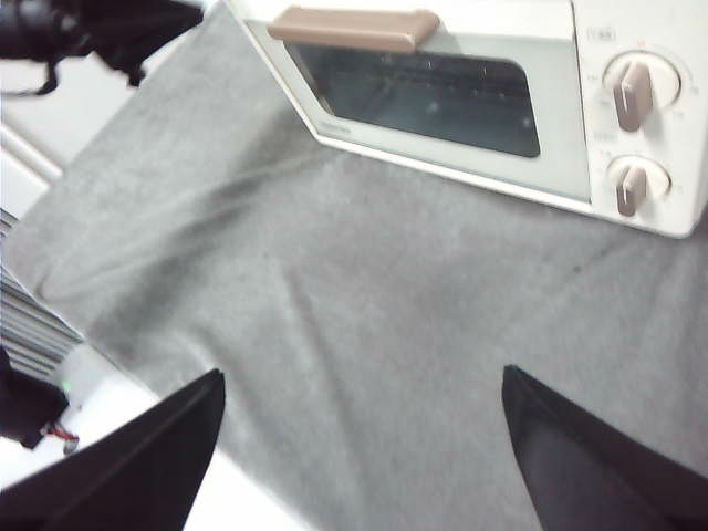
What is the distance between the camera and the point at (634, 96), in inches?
It's 9.5 in away.
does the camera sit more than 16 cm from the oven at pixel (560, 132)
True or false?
true
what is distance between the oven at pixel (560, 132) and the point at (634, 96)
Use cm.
The distance is about 8.0 cm.
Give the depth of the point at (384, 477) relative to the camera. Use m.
Roughly 0.355 m.
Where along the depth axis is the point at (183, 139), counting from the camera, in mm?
714 mm from the camera.
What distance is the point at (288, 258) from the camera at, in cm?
50.8 cm from the camera.
